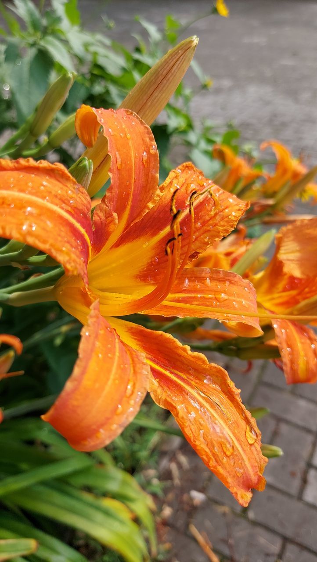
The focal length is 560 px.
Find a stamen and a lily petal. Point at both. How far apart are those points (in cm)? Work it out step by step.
Stamen: pixel (190, 232), depth ≈ 19.5 cm
Lily petal: pixel (203, 408), depth ≈ 18.3 cm
Difference in the image plane ≈ 5.8 cm
Depth difference = 19.5 - 18.3 = 1.2 cm
Total distance = √(difference in the image plane² + depth difference²) = √(5.8² + 1.2²) = 5.9 cm
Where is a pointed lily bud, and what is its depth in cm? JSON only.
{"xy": [138, 103], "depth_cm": 20.6}
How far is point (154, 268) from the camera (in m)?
0.214
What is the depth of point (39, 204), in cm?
16.8
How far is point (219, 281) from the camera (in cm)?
21.4
